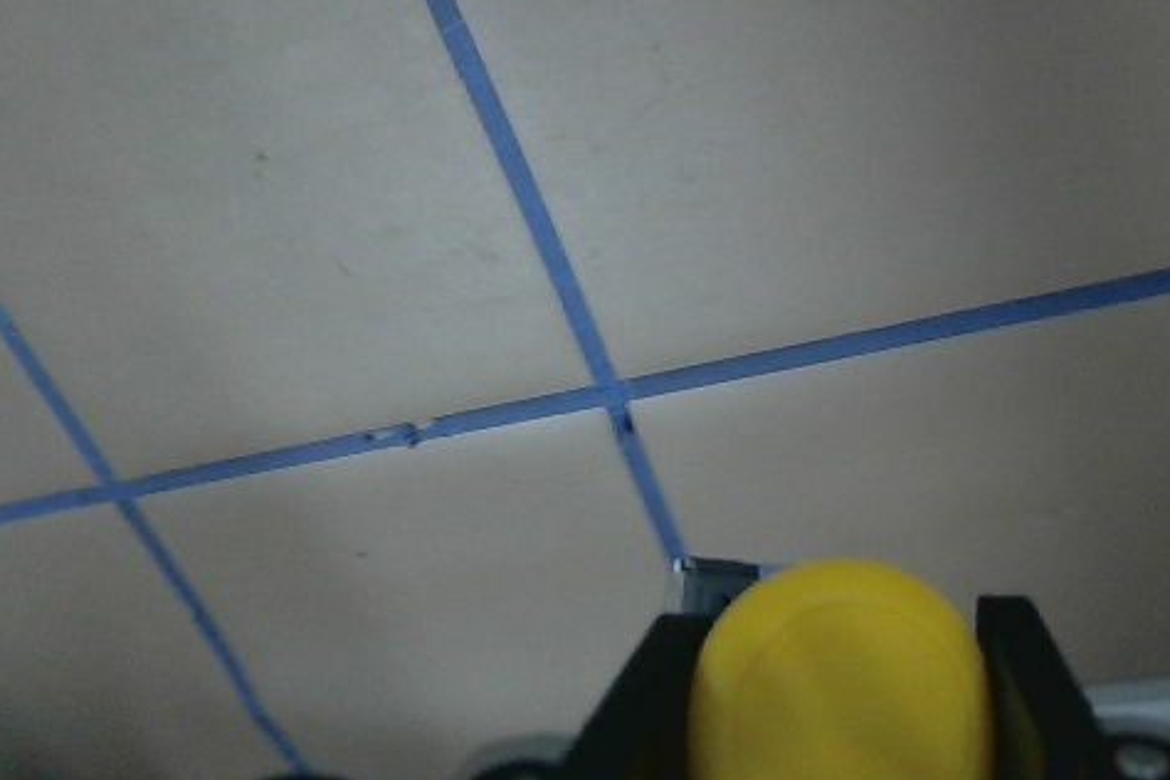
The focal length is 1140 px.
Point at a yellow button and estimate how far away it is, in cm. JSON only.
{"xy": [838, 714], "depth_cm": 13.7}
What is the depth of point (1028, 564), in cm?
47.1
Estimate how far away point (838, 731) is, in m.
0.136
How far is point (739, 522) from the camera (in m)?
0.481
